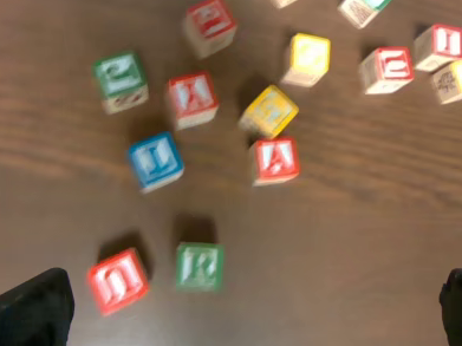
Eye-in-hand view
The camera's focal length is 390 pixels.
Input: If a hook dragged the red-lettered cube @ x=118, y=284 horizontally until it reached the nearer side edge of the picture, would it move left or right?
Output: Left.
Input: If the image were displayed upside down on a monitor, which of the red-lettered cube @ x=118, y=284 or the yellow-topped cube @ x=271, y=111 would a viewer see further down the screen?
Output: The yellow-topped cube.
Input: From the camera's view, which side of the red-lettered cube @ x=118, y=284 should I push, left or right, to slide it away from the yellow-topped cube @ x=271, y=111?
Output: Right.
